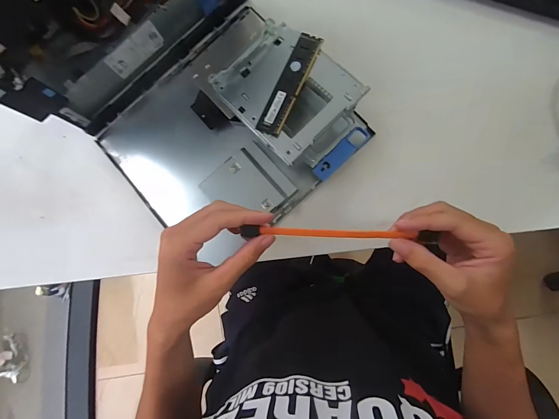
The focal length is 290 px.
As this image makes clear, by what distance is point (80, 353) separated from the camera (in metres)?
1.17

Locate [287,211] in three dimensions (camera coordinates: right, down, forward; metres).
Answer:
(0.010, 0.003, 0.391)

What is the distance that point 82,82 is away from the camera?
1.242 ft

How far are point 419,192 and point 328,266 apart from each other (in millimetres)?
224

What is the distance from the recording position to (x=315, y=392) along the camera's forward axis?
260 mm

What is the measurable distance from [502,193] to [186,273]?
0.47 metres

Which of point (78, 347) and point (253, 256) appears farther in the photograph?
point (78, 347)

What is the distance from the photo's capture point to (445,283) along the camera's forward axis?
0.26 m

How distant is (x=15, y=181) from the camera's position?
45.2cm

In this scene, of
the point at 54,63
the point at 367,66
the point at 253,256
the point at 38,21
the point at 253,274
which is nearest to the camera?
the point at 253,256

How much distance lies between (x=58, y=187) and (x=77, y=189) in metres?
0.03

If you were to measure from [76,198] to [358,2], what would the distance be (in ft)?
1.74

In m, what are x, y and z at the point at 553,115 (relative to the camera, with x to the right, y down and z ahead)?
(0.351, -0.120, 0.378)

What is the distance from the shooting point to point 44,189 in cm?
45.3

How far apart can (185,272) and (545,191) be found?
47.5 centimetres

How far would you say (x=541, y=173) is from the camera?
39.8 cm

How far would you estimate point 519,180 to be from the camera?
424mm

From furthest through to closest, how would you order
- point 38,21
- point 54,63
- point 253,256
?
point 54,63
point 38,21
point 253,256

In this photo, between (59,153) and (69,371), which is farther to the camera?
(69,371)

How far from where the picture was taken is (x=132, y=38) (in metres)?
0.38

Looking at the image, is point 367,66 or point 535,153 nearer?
point 535,153

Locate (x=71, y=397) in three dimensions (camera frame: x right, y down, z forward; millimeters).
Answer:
(-803, 723, 1132)

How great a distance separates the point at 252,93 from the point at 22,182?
1.257 feet
